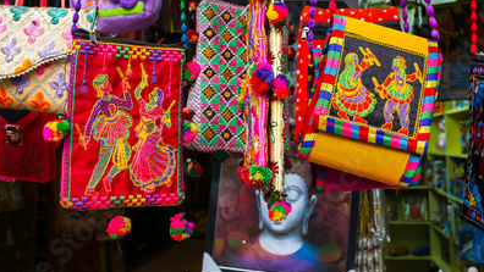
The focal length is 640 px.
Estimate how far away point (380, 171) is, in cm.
89.4
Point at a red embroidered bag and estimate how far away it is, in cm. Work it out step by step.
Pixel: (22, 146)
Edge pixels: (7, 109), (36, 181)
Span in the image = √((36 − 7)² + (181 − 109)²) = 78 px
Real span ≈ 13.1 cm
Depth = focal length × real span / span in the image = 640 × 13.1 / 78 = 107.5 cm
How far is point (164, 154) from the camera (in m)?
0.921
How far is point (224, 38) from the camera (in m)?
1.093
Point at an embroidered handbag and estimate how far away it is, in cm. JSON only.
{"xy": [121, 121], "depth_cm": 90.8}
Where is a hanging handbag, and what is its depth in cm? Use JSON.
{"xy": [219, 68], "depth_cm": 108.3}
